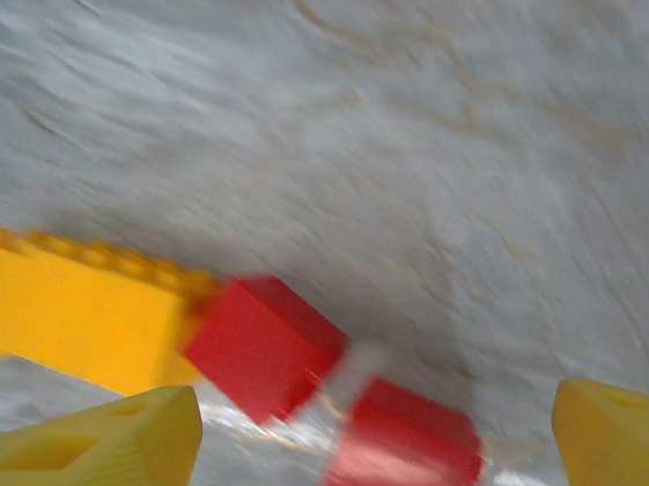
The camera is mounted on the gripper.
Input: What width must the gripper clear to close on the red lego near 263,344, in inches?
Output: 1.7 inches.
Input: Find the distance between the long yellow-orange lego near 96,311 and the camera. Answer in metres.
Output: 0.153 metres.
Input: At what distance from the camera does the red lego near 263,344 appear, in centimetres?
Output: 14.1 centimetres.
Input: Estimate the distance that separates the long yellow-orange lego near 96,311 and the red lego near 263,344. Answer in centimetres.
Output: 6.2 centimetres.
